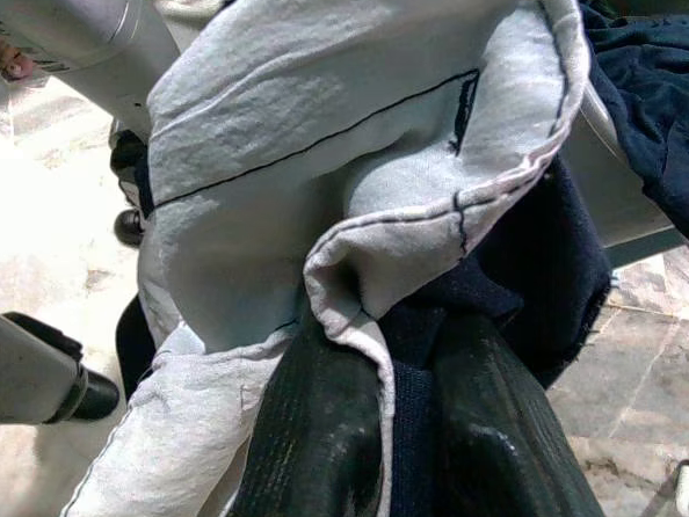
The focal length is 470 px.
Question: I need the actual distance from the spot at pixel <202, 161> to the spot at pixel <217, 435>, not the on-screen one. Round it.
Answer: About 6cm.

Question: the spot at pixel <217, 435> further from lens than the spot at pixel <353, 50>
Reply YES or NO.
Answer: YES.

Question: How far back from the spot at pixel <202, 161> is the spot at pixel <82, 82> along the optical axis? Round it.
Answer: About 26cm.

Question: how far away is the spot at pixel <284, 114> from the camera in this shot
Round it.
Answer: About 7cm.

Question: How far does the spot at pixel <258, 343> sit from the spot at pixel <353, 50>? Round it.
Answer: About 6cm.

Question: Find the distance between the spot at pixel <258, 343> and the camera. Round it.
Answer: About 10cm.

